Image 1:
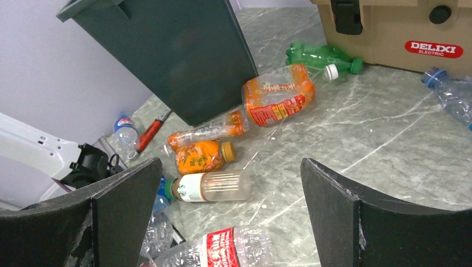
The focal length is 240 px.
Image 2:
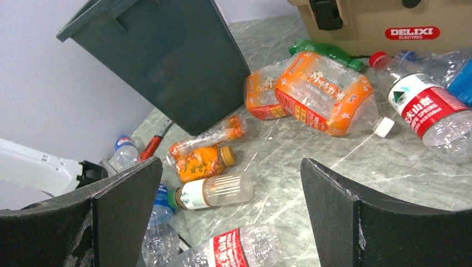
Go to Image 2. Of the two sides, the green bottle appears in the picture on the right.
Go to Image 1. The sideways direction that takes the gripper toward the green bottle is right.
